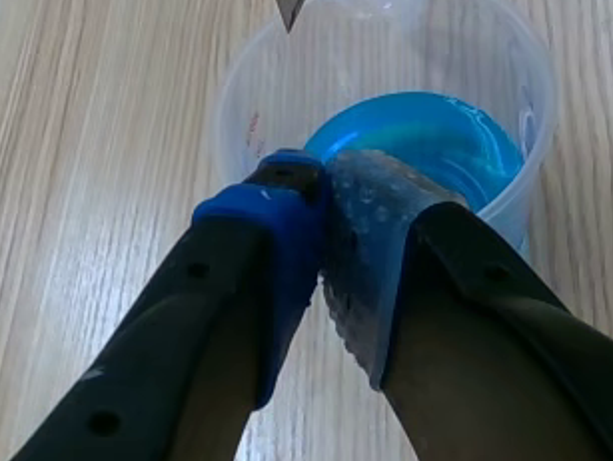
depth to the surface at 178,232:
31.3 cm
front-most of the surface at 364,324, the surface at 576,72:
the surface at 364,324
extra camera distance the surface at 500,42 compared to the surface at 538,286:
13.3 cm
distance camera to the surface at 182,196:
32.1 cm
depth at the surface at 50,452:
6.5 cm
real distance the surface at 538,286 to the surface at 500,42:
14.8 cm
